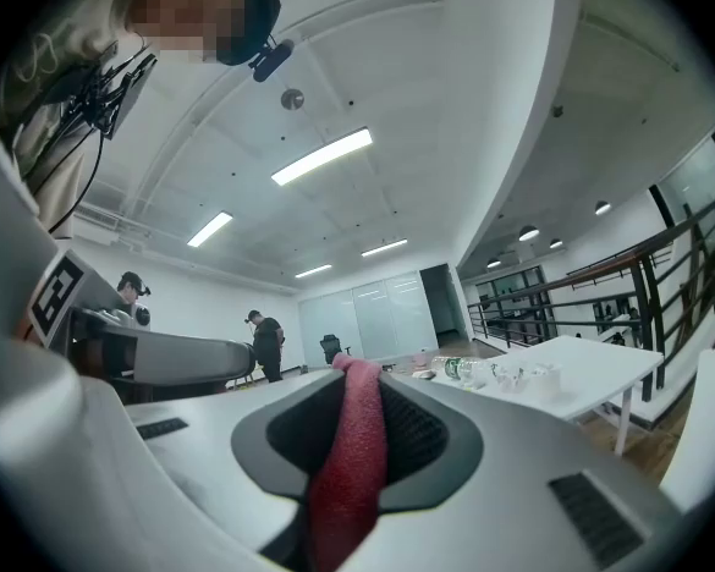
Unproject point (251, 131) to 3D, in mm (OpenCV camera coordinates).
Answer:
(-1423, -2017, 1756)

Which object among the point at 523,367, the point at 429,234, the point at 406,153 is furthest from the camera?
the point at 429,234

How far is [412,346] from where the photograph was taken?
4.797 m

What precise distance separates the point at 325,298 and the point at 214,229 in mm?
4078

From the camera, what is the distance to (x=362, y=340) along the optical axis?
5.344m

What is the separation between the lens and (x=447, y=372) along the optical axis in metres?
0.639

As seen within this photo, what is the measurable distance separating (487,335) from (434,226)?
127.73 inches

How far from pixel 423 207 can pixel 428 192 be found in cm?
56.3

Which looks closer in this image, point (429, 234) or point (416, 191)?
point (416, 191)

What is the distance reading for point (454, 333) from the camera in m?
5.269

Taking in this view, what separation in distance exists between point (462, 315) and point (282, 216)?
513.4 centimetres

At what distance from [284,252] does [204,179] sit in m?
3.250

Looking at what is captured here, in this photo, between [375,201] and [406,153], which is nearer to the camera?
[406,153]

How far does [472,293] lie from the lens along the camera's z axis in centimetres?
580.3

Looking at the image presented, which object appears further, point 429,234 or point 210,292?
point 429,234

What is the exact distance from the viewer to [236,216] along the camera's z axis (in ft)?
10.911

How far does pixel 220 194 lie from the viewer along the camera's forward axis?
2637mm

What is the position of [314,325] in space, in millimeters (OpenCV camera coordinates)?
(-1431, 1336, 6015)

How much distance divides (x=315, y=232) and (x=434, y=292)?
406.2 cm

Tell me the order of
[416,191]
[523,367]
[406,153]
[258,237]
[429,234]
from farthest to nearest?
[429,234], [258,237], [416,191], [406,153], [523,367]

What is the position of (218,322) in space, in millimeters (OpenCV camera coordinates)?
(-3505, 942, 3974)

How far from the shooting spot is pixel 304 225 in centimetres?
426.7

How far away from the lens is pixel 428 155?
8.793 ft
